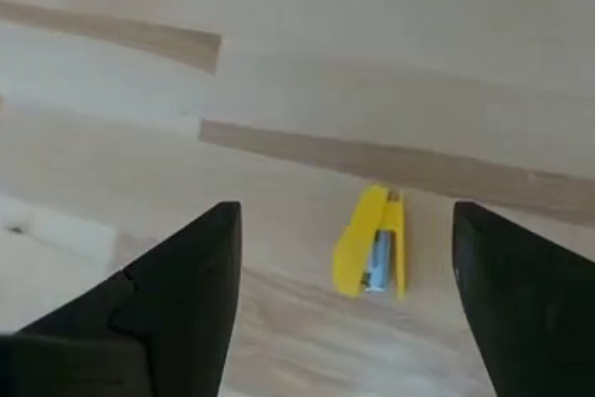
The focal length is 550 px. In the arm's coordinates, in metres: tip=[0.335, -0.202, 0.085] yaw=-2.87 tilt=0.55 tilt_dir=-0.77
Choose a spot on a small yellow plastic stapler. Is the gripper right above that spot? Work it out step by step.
Small yellow plastic stapler: pixel (368, 241)
Spot straight below the gripper: (403, 212)
Gap right in the picture ≈ -0.011 m
Gap up in the picture ≈ -0.009 m
Picture right, in the arm's axes = (cos(yaw), sin(yaw)) = (cos(-2.87), sin(-2.87)) = (-0.963, -0.268)
Picture up, in the arm's axes = (-sin(yaw), cos(yaw)) = (0.268, -0.963)
Move = gap right × picture right + gap up × picture up = -0.011 × (-0.963, -0.268) + (-0.009) × (0.268, -0.963) = (0.008, 0.012) m
New position = tip + move = (0.335, -0.202) + (0.008, 0.012) = (0.343, -0.190) m
Length of the move = √(0.008² + 0.012²) = 0.014 m
Lined up (within 0.02 m)? 0.014 < 0.02, so yes
